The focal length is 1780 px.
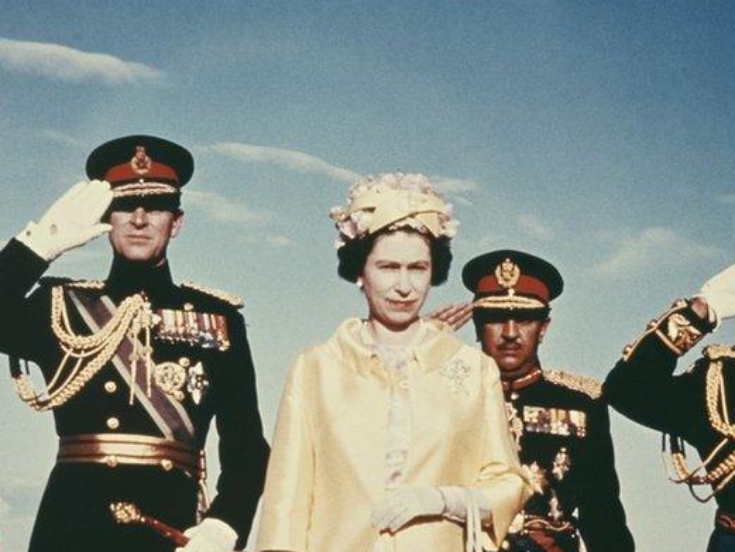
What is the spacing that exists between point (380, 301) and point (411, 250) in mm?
199

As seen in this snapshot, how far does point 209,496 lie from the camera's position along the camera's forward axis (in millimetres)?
7112

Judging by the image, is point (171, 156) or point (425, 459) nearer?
point (425, 459)

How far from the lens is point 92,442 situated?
6.86m

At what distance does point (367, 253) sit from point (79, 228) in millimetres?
1459

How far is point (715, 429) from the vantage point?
275 inches

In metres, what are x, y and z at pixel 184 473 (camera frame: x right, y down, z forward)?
(-0.71, 0.76, 6.91)

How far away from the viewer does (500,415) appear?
5865 mm

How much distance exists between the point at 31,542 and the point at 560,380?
2.64 m

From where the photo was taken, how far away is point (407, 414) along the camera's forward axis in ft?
18.8

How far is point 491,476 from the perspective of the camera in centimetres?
572

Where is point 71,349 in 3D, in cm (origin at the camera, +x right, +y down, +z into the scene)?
(-115, 29, 699)

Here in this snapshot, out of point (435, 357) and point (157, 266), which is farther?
point (157, 266)

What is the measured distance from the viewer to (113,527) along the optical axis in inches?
266

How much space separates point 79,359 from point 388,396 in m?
1.69

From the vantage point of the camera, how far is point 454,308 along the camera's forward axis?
27.2 feet

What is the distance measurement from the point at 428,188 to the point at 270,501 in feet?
3.96

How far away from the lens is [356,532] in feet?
18.2

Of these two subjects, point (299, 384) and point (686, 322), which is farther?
point (686, 322)

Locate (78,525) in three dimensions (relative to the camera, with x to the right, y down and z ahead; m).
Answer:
(-1.09, 0.94, 6.76)

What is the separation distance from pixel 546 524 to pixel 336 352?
254 cm
